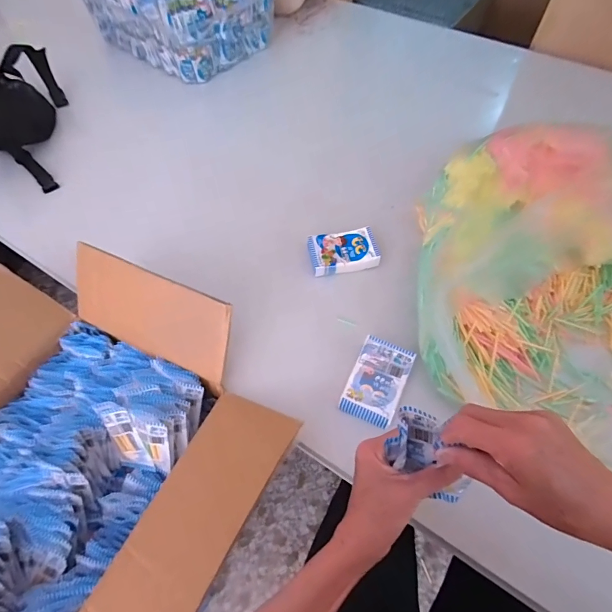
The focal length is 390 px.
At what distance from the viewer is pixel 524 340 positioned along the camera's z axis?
539 millimetres

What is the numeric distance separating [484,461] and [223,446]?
11.61 inches

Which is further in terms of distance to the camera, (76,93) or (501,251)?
(76,93)

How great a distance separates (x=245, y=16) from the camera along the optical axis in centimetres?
92.5

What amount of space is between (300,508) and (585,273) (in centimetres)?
86.8

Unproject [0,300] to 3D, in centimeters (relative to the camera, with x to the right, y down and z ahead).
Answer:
(-41.6, -0.7, 52.8)

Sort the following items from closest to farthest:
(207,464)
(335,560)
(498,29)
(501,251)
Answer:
(335,560), (207,464), (501,251), (498,29)

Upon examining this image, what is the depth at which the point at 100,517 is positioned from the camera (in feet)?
1.760

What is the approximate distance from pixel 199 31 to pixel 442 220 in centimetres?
70.2

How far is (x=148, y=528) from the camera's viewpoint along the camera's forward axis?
0.422 m

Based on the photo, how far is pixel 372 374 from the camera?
1.719 feet

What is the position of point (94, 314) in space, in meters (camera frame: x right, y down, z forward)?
(-0.309, 0.012, 0.567)

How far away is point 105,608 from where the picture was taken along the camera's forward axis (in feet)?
1.229

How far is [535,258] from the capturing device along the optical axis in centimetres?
56.1

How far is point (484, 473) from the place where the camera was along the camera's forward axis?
289 mm

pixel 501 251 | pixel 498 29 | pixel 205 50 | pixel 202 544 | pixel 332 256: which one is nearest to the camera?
pixel 202 544

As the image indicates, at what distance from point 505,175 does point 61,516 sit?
75.7 centimetres

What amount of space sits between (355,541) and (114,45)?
127.1 centimetres

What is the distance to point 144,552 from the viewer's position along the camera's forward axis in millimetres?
402

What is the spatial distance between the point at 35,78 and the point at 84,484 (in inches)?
35.23

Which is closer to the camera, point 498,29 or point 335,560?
point 335,560

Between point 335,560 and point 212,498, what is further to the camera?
point 212,498

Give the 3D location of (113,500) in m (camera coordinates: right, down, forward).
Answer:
(-0.256, 0.259, 0.516)
